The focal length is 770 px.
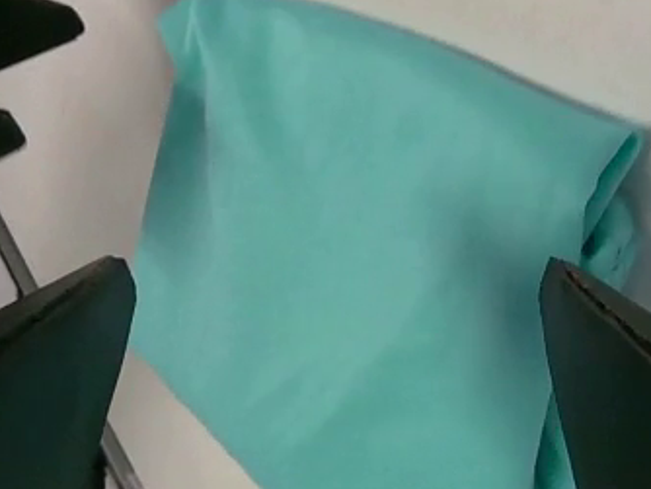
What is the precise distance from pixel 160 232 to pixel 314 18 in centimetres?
12.9

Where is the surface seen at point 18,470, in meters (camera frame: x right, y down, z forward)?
(-0.041, 0.030, 0.106)

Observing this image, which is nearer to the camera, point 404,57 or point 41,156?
point 404,57

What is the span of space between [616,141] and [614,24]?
0.03 meters

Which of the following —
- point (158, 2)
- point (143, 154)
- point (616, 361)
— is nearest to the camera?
point (616, 361)

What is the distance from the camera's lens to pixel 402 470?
26.8 centimetres

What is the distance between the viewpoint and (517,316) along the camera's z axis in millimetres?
213

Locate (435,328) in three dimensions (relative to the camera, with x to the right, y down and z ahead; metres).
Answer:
(0.034, 0.026, 0.238)

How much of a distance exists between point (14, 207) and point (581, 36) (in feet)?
2.15

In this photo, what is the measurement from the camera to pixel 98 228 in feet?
1.80

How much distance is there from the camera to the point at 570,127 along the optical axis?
0.20 m

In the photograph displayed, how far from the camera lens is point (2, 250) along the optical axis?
2.559 ft

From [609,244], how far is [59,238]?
527 mm

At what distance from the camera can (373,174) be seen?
0.823ft

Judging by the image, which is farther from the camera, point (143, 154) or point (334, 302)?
point (143, 154)

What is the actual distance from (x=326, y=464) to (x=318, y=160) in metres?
0.12

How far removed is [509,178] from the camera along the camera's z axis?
0.21 m

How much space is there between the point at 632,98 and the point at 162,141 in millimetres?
209

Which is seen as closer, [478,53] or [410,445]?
[478,53]

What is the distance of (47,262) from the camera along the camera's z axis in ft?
2.23

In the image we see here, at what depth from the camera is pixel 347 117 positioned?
257mm

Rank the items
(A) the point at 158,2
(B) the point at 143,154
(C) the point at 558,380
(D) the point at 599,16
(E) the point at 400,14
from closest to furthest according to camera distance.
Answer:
(C) the point at 558,380 → (D) the point at 599,16 → (E) the point at 400,14 → (A) the point at 158,2 → (B) the point at 143,154

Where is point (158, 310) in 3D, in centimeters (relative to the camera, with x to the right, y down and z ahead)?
(-7.7, 3.0, 36.2)
